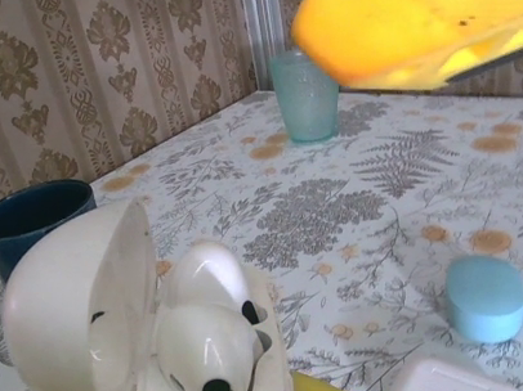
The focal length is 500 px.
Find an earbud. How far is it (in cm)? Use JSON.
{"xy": [210, 349], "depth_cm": 6.3}
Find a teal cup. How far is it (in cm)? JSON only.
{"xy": [304, 88], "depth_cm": 55.2}
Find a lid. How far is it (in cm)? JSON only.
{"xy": [79, 302], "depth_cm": 5.7}
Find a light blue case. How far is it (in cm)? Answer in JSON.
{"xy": [484, 287], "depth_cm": 29.0}
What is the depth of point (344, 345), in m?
0.307
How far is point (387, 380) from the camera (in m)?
0.279
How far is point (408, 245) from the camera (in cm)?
38.2
